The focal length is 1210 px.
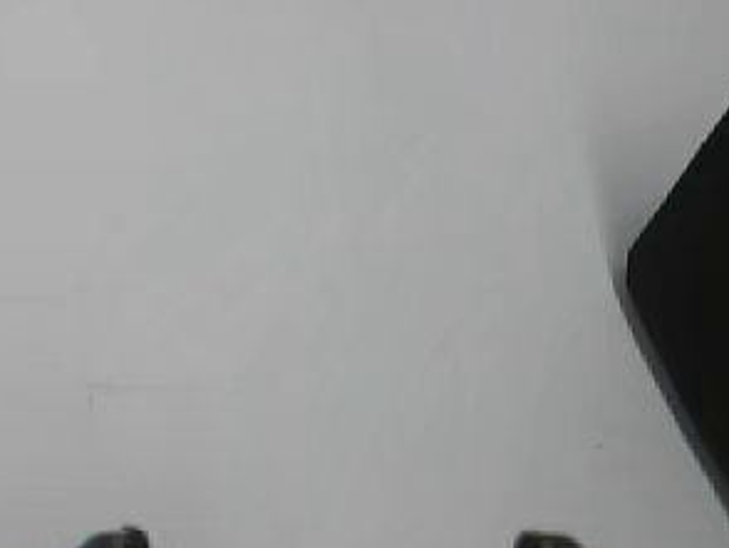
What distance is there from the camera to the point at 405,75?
58.3 cm

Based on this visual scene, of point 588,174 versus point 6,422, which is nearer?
point 6,422

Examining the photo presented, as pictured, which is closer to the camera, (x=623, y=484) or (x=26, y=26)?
(x=623, y=484)

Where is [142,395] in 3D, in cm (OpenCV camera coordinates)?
(-8.0, 4.4, 43.4)

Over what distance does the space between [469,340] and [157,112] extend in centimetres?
18.3

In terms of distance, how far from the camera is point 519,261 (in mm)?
502

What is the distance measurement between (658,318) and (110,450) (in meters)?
0.210

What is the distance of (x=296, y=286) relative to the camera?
479 millimetres

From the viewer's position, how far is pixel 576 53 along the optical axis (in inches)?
23.95

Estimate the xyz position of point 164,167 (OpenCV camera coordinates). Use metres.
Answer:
(-0.086, -0.046, 0.519)

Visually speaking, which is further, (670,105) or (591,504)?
(670,105)

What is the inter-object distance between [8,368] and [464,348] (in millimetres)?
170

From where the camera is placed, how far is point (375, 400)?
44.4cm

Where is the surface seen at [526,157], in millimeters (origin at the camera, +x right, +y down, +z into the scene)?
(73, -52, 550)

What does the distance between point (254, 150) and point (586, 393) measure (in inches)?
7.14

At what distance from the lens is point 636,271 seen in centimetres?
48.6

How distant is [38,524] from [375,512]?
11.2cm

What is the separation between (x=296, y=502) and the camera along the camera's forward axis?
0.410 m

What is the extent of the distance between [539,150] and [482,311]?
0.350ft

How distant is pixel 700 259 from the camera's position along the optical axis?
43.9cm

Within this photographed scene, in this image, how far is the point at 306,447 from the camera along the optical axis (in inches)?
16.75
